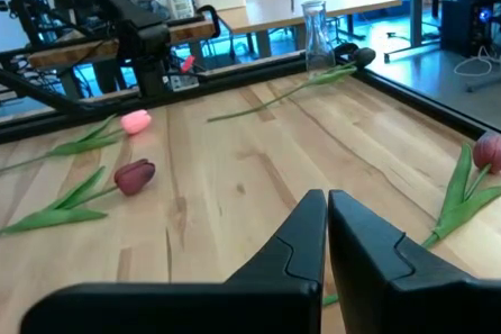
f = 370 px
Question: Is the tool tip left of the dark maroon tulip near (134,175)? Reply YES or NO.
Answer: NO

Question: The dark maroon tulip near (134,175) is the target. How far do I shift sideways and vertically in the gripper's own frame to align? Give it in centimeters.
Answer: 20.1 cm left / 12.5 cm down

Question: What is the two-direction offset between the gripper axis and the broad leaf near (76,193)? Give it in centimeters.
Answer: 27.2 cm left / 14.8 cm down

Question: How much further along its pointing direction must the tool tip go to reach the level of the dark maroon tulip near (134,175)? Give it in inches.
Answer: 11.3 in

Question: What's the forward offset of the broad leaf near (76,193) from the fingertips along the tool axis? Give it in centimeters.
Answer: 28.5 cm

